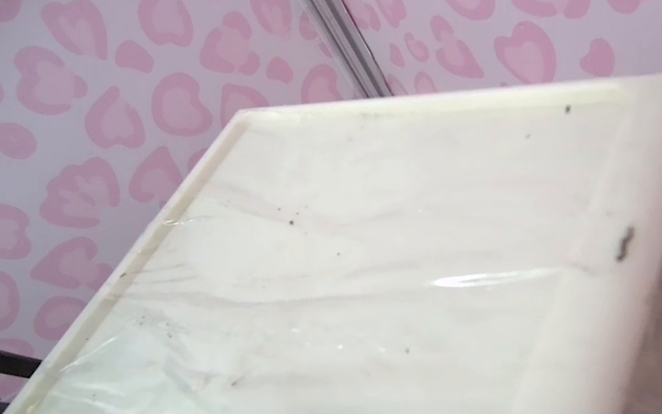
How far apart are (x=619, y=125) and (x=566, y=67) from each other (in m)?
0.375

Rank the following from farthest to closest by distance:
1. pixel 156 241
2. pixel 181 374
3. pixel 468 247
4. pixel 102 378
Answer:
pixel 156 241, pixel 102 378, pixel 181 374, pixel 468 247

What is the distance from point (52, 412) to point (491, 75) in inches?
19.01

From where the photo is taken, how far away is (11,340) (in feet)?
1.924

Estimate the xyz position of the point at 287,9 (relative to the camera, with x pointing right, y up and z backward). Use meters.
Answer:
(-0.051, 0.240, -0.644)

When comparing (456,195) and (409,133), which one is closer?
(456,195)

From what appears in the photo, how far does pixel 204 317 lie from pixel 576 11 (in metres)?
0.379

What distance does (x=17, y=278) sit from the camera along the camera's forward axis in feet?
1.893

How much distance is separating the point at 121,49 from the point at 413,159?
53.2cm

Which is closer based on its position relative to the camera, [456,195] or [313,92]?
[456,195]

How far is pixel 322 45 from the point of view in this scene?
67.5 centimetres

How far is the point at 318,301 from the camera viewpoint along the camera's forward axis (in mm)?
119

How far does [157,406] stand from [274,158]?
0.095m

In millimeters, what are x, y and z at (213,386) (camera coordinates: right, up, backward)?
(-30, -44, -121)

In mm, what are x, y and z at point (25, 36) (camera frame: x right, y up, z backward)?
(-305, 158, -536)

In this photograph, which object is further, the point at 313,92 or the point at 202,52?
the point at 313,92

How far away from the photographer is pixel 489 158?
112 mm

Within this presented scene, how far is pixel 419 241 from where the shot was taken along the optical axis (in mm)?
109

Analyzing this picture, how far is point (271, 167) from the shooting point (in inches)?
7.35

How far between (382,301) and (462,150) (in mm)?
46

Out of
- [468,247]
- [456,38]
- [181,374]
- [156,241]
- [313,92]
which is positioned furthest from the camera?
[313,92]

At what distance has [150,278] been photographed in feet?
0.602

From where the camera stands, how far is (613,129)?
3.65 inches
